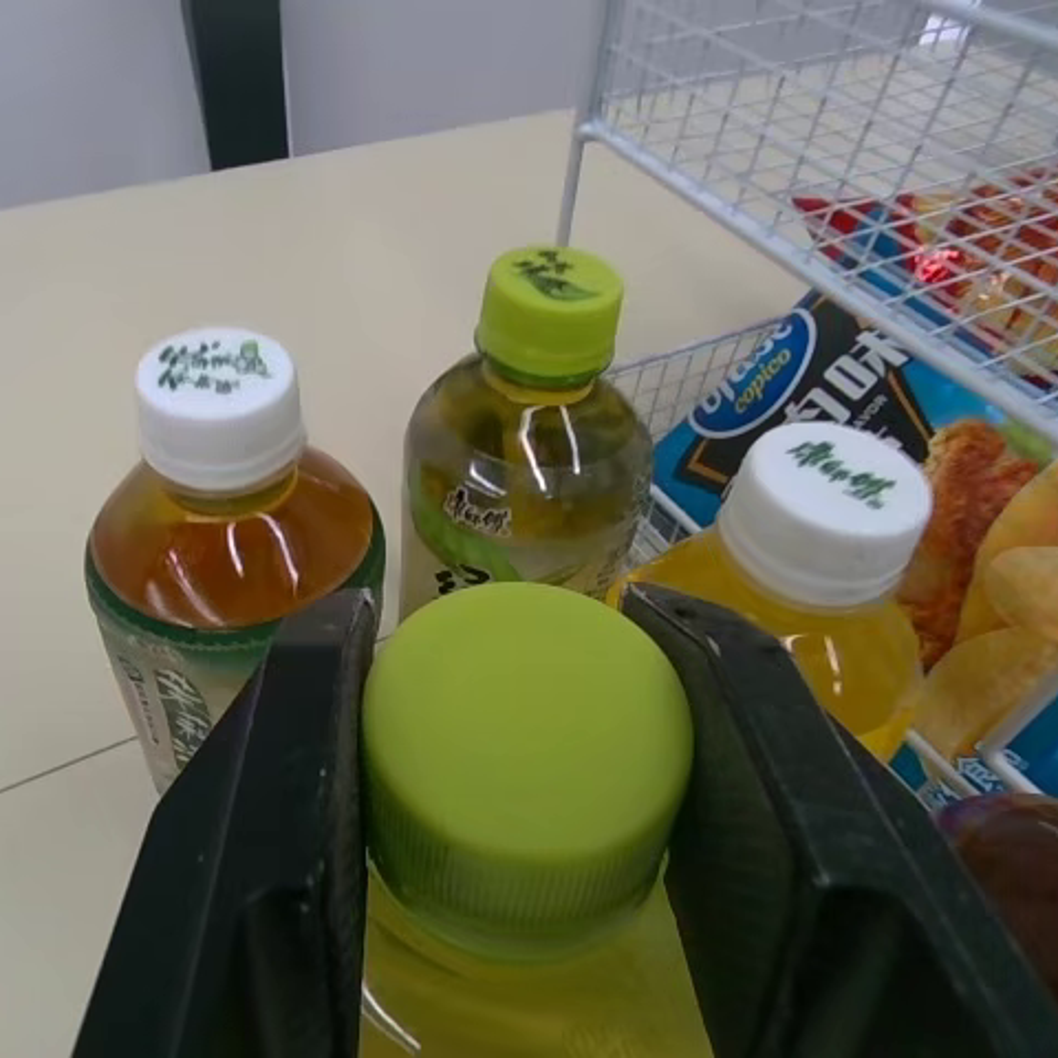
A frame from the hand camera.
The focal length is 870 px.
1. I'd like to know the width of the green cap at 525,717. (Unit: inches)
1.1 inches.
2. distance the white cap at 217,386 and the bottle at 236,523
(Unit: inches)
1.1 inches.
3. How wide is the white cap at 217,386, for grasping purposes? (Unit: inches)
1.1 inches.
